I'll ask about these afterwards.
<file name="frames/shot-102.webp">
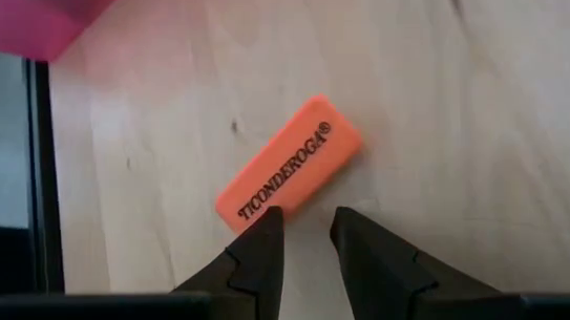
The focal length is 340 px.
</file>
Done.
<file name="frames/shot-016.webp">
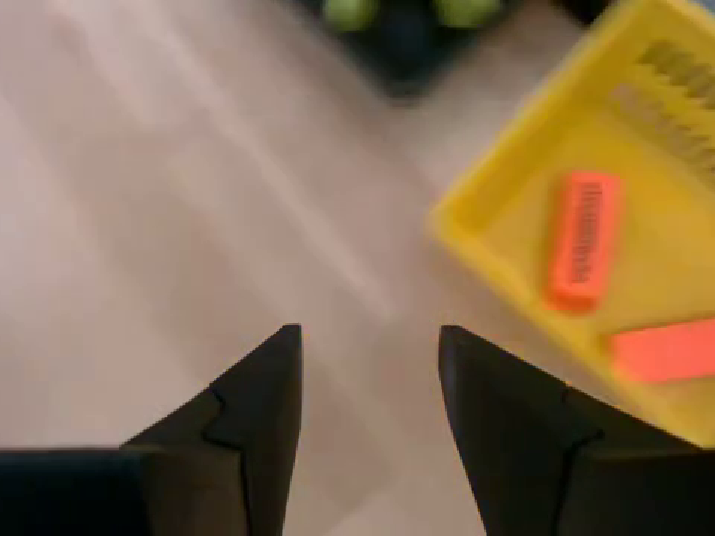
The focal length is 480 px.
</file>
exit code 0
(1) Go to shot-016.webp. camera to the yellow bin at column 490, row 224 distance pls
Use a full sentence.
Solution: From where the picture was taken, the yellow bin at column 490, row 224 is about 216 millimeters away.
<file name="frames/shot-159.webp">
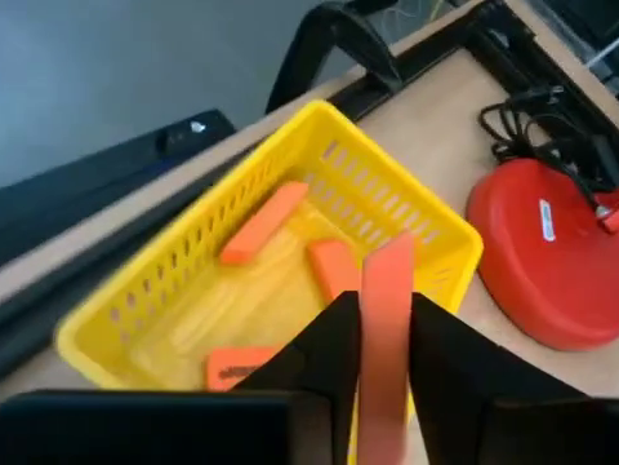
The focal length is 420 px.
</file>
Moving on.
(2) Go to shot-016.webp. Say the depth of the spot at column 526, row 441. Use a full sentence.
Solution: The z-distance from the camera to the spot at column 526, row 441 is 71 millimeters.
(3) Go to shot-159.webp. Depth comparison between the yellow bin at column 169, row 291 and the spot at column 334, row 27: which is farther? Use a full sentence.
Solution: Looking at the yellow bin at column 169, row 291 and the spot at column 334, row 27, the one further back is the spot at column 334, row 27.
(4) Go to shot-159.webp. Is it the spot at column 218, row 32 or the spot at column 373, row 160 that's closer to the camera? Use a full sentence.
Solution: Measured from the camera, the closer of the spot at column 218, row 32 and the spot at column 373, row 160 is the spot at column 373, row 160.
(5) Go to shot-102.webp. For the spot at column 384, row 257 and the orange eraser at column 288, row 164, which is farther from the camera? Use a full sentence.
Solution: Comparing how far the spot at column 384, row 257 and the orange eraser at column 288, row 164 are from the camera, the farther is the orange eraser at column 288, row 164.
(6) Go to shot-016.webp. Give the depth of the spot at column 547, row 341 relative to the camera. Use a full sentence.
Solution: The depth of the spot at column 547, row 341 is 209 millimeters.
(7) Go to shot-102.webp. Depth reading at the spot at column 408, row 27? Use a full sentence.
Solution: The depth at the spot at column 408, row 27 is 86 millimeters.
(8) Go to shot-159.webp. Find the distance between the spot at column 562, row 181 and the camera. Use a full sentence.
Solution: The depth of the spot at column 562, row 181 is 310 millimeters.
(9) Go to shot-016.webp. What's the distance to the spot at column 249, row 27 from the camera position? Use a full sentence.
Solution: As far as I can tell, the spot at column 249, row 27 is 235 millimeters from the camera.
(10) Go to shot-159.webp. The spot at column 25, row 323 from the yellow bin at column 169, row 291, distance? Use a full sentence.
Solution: The distance of the spot at column 25, row 323 from the yellow bin at column 169, row 291 is about 53 millimeters.
